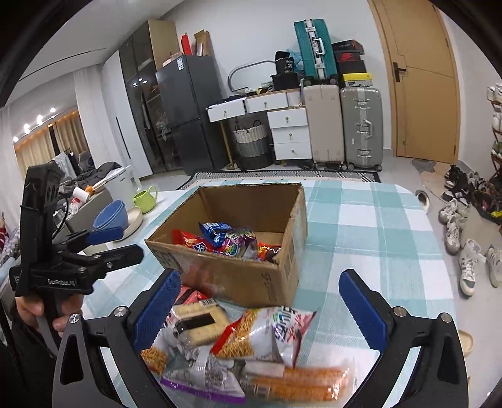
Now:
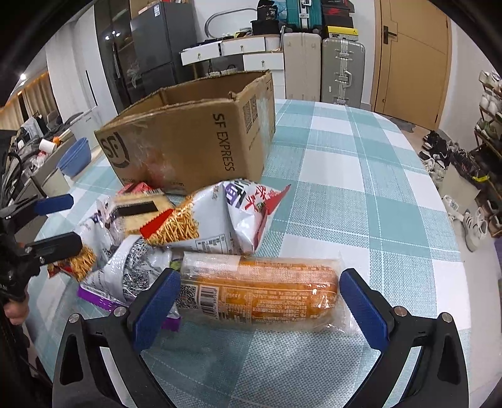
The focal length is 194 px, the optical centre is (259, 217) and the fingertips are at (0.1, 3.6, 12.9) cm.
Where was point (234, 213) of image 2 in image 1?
[279, 345]
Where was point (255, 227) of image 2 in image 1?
[293, 351]
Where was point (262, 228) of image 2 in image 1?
[299, 349]
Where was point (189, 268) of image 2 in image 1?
[249, 373]
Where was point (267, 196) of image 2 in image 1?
[302, 324]
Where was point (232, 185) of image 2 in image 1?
[278, 324]
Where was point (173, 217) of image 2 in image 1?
[236, 342]
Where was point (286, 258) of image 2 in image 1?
[314, 367]
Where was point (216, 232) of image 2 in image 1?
[266, 352]
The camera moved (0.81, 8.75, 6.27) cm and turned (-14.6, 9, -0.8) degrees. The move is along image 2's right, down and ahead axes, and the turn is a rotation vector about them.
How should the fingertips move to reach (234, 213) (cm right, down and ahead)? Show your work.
In image 1: (279, 345)
Lens distortion: too large to triangulate
Estimated depth: about 13.2 cm
Right of the camera = (x - centre x) * depth / focal length = (234 - 259) * 13.2 / 194 = -1.7 cm
Down from the camera = (y - centre y) * depth / focal length = (213 - 217) * 13.2 / 194 = -0.3 cm
Offset = (right, down, depth) - fingertips = (-1.7, -0.3, 13.2) - (0.1, 3.6, 12.9) = (-1.8, -3.9, 0.3) cm
Would closing now pinch that exact spot? no
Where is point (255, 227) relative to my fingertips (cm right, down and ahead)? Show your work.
In image 1: (293, 351)
Lens distortion: too large to triangulate
Estimated depth: about 12.9 cm
Right of the camera = (x - centre x) * depth / focal length = (255 - 259) * 12.9 / 194 = -0.3 cm
Down from the camera = (y - centre y) * depth / focal length = (227 - 217) * 12.9 / 194 = 0.7 cm
Offset = (right, down, depth) - fingertips = (-0.3, 0.7, 12.9) - (0.1, 3.6, 12.9) = (-0.4, -2.9, 0.0) cm
Would closing now pinch that exact spot? no
